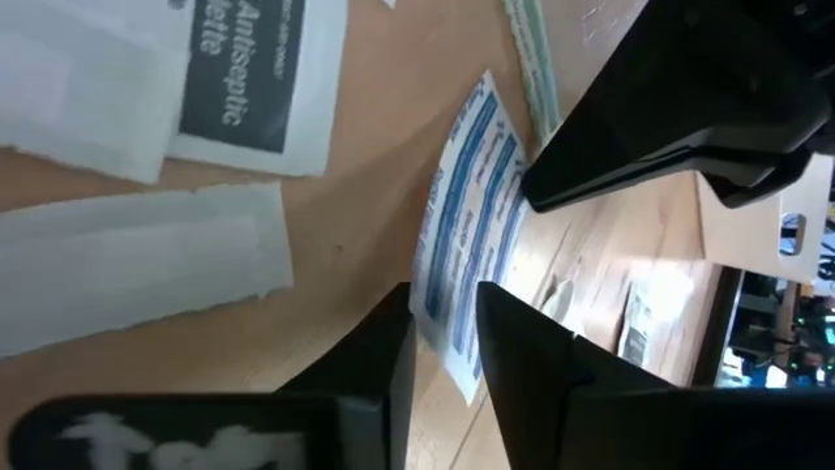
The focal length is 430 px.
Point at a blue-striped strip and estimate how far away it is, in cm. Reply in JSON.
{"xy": [462, 171], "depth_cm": 11.5}
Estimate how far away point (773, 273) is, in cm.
37.5
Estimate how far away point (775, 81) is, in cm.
10.4
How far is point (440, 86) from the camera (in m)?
0.10
